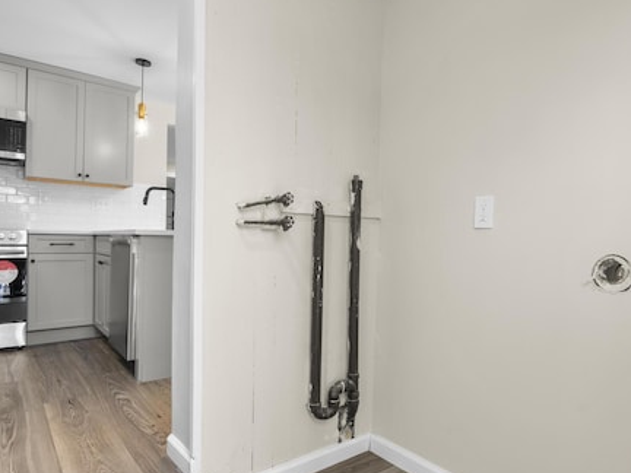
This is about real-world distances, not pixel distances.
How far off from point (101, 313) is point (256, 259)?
7.89 ft

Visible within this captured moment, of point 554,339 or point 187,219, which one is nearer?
point 554,339

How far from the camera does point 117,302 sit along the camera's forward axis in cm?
295

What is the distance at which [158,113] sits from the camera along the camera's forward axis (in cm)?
454

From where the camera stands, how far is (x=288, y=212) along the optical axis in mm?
1745

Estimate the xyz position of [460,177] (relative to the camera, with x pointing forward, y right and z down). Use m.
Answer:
(1.67, 0.61, -0.24)

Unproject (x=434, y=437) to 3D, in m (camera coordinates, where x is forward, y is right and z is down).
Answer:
(1.73, 0.52, 0.87)

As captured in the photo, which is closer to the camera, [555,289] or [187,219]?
[555,289]

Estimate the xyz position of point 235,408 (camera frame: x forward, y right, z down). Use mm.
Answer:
(1630, -306, 674)

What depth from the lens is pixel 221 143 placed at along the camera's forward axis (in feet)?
5.17

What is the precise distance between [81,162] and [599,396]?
416cm

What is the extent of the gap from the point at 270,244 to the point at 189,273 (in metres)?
0.34

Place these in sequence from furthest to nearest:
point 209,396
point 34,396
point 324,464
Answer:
point 34,396 → point 324,464 → point 209,396

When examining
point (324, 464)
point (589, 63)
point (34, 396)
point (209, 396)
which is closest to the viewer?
point (589, 63)

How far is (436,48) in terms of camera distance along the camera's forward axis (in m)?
1.78

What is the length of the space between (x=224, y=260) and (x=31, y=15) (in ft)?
8.05

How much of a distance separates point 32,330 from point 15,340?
5.0 inches

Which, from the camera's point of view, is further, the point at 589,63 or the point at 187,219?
the point at 187,219

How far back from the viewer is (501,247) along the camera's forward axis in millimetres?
1514

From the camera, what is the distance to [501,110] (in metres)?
1.53

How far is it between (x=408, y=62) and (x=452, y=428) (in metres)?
1.64

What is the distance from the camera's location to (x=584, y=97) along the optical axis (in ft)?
4.23

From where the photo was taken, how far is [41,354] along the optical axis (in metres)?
3.29
